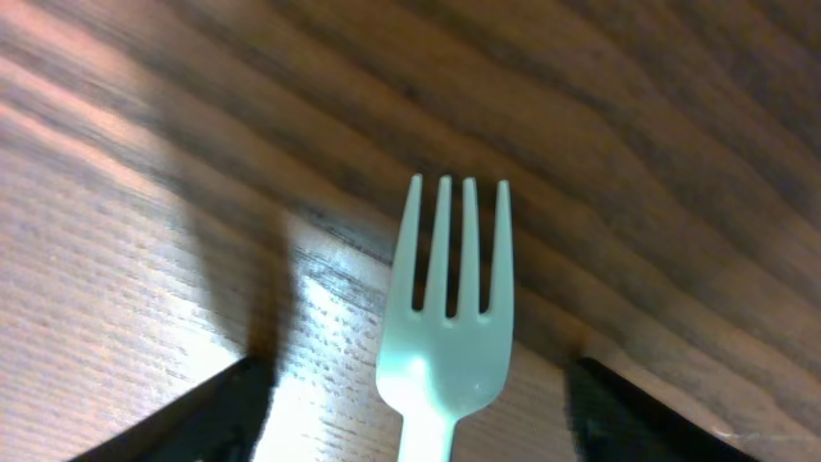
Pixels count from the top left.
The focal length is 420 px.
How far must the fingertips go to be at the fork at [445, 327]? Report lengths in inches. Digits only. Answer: 1.0
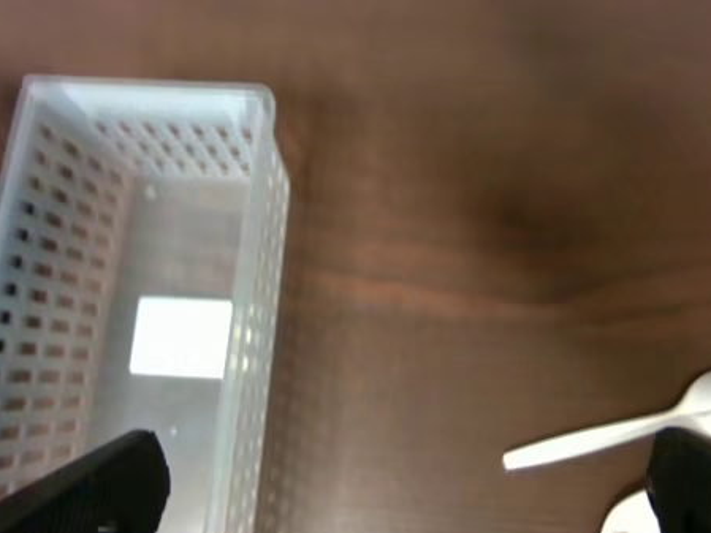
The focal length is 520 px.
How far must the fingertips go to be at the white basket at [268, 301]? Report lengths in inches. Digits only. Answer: 8.0
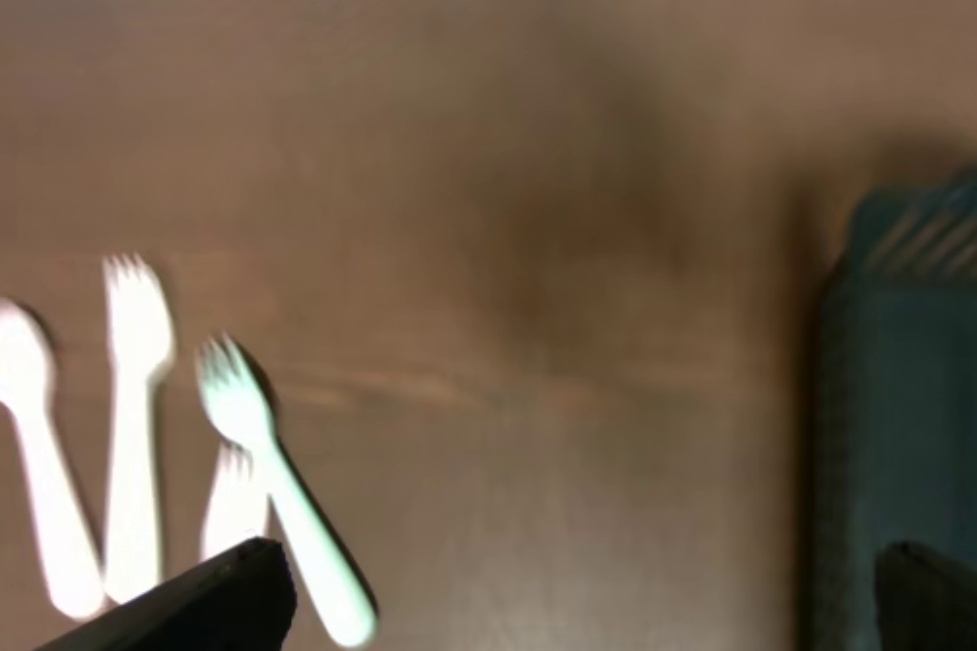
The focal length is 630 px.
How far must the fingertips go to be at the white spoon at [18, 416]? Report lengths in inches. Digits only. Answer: 13.8
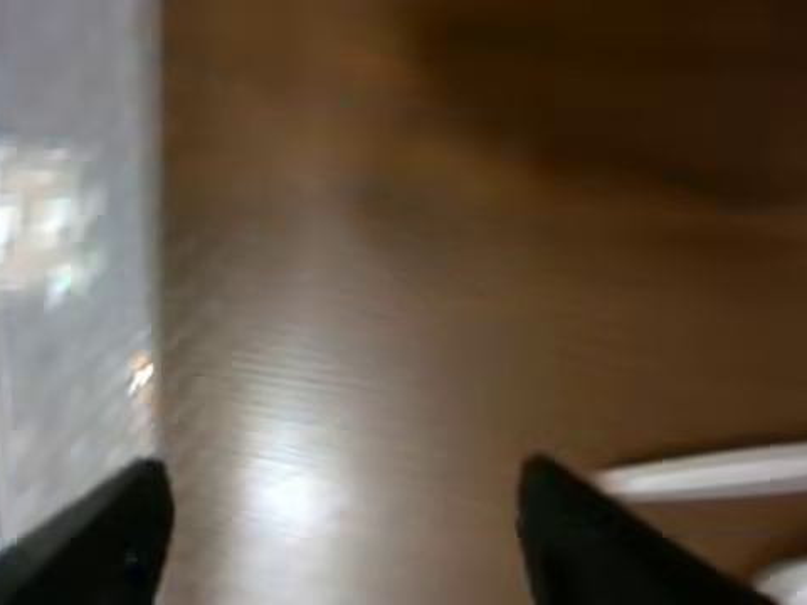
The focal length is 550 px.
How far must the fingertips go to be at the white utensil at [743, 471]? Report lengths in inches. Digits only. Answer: 6.1
